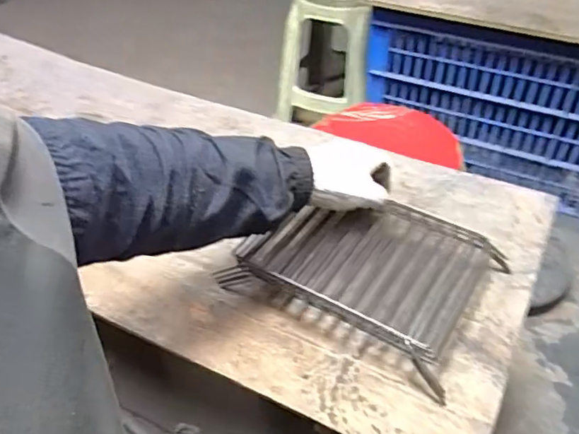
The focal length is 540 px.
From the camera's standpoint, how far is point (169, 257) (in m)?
0.71

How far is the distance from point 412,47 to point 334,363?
43.87 inches

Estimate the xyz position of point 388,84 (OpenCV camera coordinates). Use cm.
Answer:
(28.3, -37.9, 154.2)

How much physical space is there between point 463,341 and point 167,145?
0.38 metres

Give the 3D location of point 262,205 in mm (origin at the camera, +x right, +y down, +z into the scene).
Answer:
(-27, -12, 557)

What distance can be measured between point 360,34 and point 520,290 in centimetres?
110.3

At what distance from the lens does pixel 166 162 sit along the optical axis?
484mm

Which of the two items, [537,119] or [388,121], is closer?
[388,121]

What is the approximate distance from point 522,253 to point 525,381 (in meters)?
0.54

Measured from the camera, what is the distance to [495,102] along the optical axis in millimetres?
1433

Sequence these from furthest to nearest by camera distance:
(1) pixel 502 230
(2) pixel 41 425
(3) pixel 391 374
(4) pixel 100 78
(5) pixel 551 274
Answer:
(5) pixel 551 274 → (4) pixel 100 78 → (1) pixel 502 230 → (3) pixel 391 374 → (2) pixel 41 425

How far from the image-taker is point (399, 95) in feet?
5.03

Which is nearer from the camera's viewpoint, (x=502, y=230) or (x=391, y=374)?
(x=391, y=374)

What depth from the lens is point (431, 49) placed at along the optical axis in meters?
1.44

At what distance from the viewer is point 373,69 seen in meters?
1.55

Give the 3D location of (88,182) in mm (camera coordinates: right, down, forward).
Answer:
(-147, -26, 400)

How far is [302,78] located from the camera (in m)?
2.10

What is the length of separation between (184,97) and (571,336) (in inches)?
38.82

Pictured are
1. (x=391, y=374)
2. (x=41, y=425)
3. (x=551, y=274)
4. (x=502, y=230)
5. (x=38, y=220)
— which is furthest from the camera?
(x=551, y=274)

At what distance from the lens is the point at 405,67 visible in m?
1.49

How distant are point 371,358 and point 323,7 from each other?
4.215 ft

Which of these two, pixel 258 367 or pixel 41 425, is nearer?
pixel 41 425

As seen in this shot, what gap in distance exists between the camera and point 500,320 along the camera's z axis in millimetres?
618
